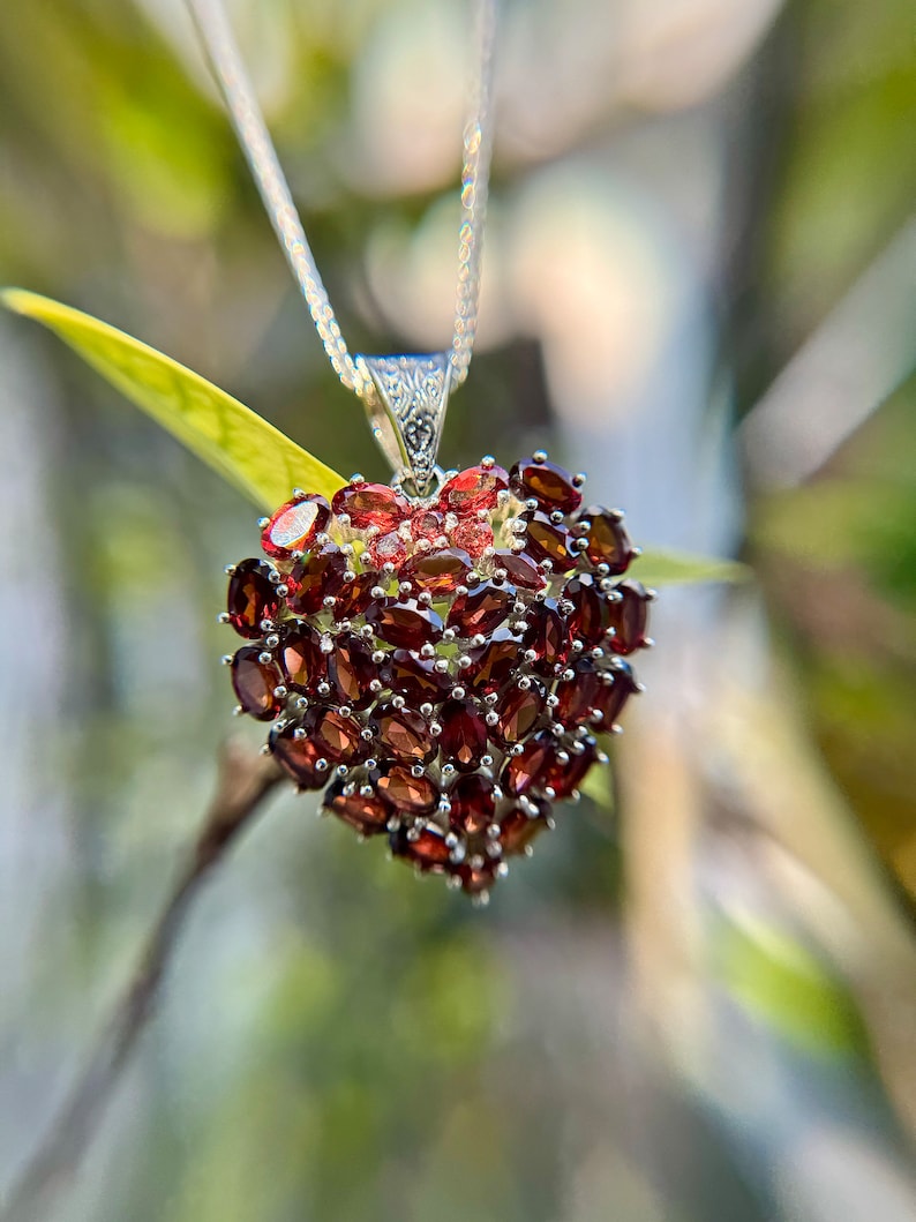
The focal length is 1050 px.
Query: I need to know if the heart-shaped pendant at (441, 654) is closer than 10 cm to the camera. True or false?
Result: True
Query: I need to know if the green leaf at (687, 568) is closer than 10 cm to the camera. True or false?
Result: True
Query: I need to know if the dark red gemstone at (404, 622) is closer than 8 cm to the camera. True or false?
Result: True
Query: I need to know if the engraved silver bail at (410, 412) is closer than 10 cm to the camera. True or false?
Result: True
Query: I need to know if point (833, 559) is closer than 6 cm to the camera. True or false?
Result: False
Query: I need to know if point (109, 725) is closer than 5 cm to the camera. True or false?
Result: False
